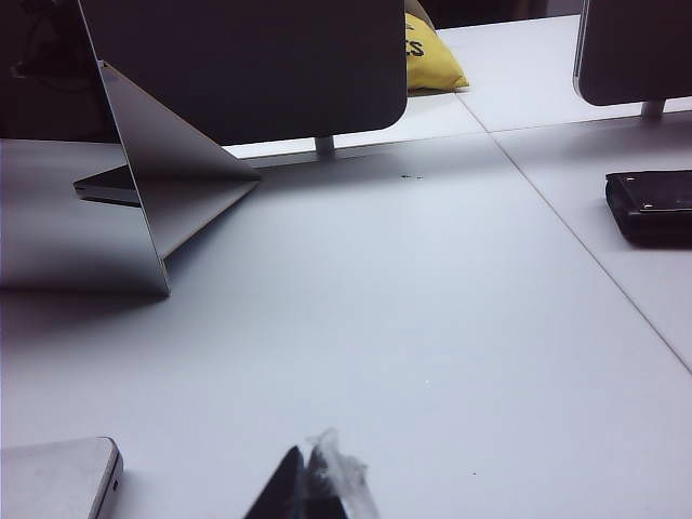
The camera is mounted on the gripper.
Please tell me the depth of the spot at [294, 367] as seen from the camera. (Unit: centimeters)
30.6 centimeters
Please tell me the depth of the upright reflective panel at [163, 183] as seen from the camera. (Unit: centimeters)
54.7 centimeters
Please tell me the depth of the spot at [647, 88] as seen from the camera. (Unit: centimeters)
58.2 centimeters
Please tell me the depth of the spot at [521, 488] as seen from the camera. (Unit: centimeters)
22.9 centimeters
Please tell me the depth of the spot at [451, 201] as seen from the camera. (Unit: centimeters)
47.6 centimeters
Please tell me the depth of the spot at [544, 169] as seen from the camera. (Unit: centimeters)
51.7 centimeters
